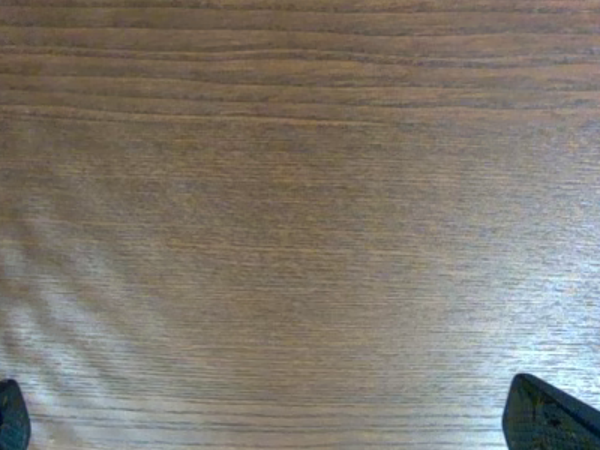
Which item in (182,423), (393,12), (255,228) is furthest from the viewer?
(182,423)

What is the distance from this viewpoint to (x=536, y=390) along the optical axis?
88 mm

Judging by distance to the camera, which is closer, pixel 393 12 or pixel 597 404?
pixel 393 12

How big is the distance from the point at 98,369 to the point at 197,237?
93 millimetres

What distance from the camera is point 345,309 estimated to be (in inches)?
8.57

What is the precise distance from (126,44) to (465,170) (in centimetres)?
14.1

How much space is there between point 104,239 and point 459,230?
15.4cm

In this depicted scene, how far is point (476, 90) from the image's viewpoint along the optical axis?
18.3 cm

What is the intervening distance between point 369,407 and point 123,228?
143mm

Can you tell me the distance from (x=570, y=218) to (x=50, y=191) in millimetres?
217

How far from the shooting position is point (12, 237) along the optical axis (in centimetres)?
21.8

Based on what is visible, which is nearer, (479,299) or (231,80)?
(231,80)

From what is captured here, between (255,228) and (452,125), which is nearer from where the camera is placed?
(452,125)

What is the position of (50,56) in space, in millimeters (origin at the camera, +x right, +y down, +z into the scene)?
(-100, -68, 190)

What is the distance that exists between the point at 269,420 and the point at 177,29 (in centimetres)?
18.5

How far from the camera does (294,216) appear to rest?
0.20 m

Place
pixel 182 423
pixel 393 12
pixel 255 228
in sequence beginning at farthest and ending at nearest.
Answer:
pixel 182 423, pixel 255 228, pixel 393 12

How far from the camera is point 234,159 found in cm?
19.8

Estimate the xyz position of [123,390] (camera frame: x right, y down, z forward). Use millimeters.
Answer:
(-91, 85, 243)

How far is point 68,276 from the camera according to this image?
22.3 centimetres

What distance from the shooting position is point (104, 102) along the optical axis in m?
0.19

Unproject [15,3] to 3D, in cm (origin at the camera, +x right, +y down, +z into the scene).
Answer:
(-11.1, -8.7, 18.3)

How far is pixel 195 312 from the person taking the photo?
0.22 m
